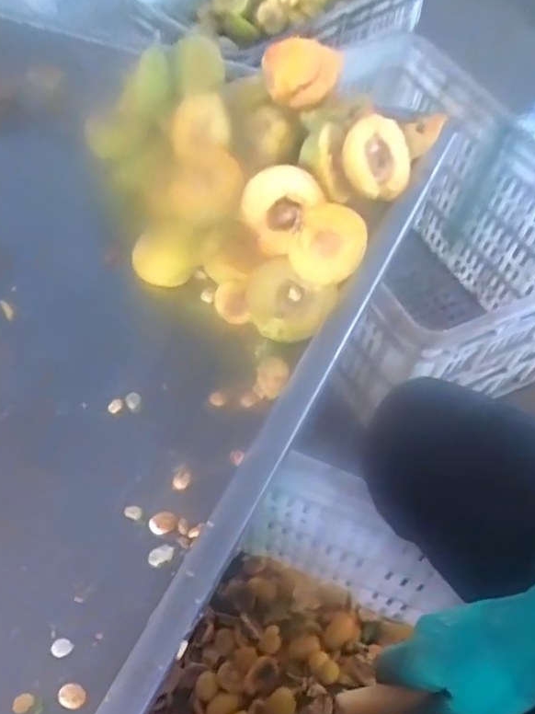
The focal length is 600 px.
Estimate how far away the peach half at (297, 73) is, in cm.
48.9
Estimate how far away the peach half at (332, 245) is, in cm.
44.3
